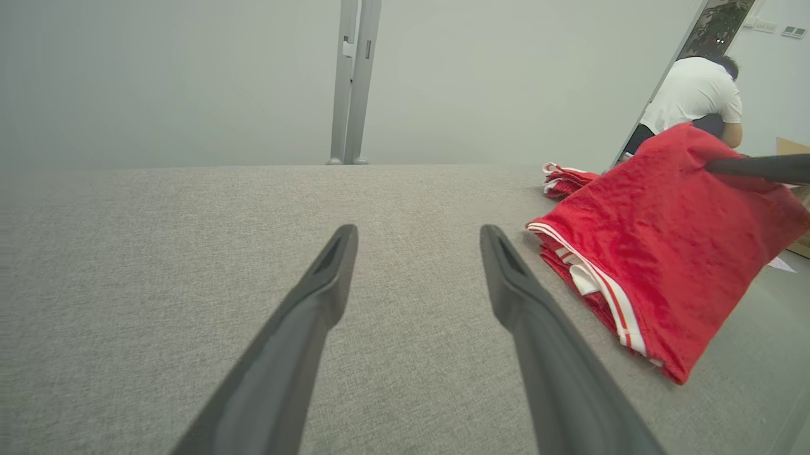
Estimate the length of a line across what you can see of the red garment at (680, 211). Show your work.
True size ≈ 19.9 cm
Opposite edges: (597, 314), (731, 149)
Size in the image = √((731 - 597)² + (314 - 149)²) = 213 px
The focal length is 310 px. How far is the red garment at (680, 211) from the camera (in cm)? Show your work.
Distance = focal length · true size / size in the image = 310 · 19.9 / 213 = 29.0 cm
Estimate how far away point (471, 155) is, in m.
0.91
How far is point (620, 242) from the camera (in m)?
0.30
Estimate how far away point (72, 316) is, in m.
0.18
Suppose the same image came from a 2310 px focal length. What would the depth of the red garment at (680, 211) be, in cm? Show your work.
Distance = focal length · true size / size in the image = 2310 · 19.9 / 213 = 215.8 cm
